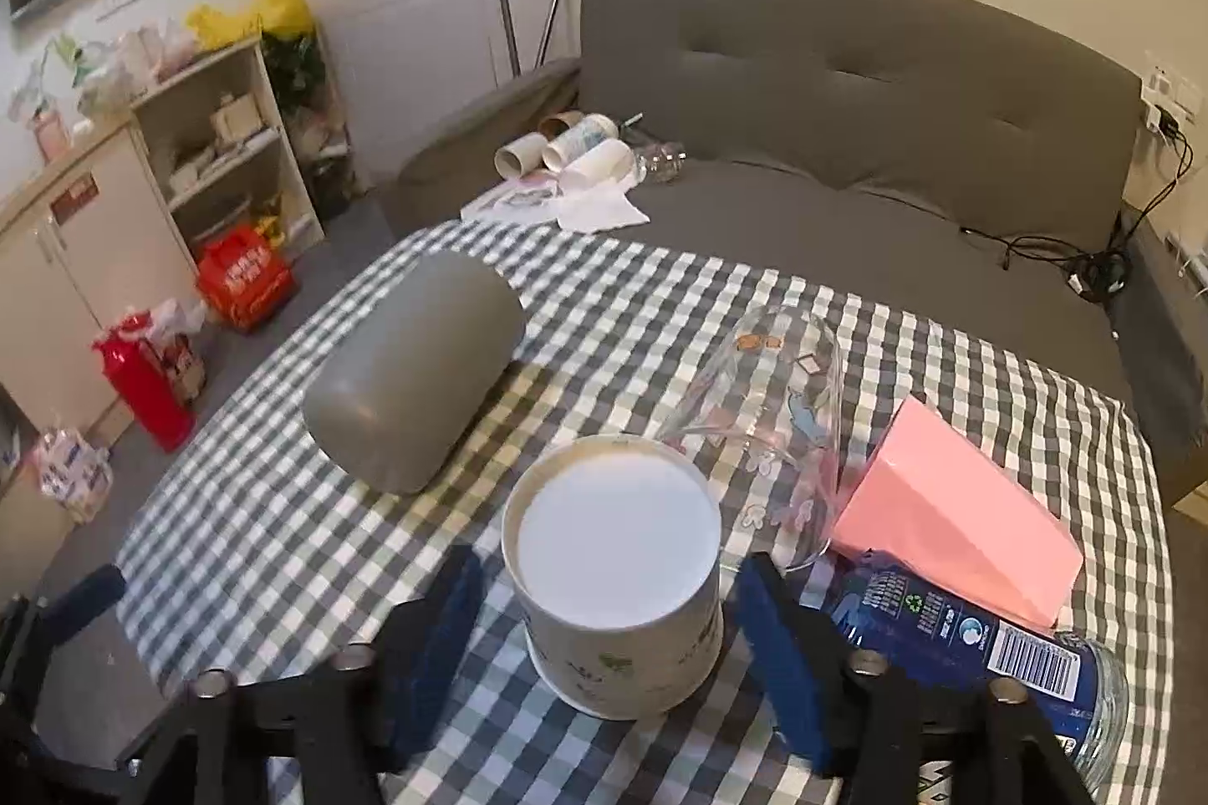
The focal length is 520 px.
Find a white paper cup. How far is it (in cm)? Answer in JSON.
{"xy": [619, 583], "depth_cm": 11.1}
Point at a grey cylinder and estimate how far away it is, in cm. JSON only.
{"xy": [416, 374], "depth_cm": 19.6}
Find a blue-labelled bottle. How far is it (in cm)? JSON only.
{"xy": [989, 654], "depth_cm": 10.0}
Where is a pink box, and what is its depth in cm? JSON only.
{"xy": [955, 524], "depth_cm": 13.8}
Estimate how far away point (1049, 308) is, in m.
0.585
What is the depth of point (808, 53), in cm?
71.0
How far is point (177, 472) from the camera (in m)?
0.242
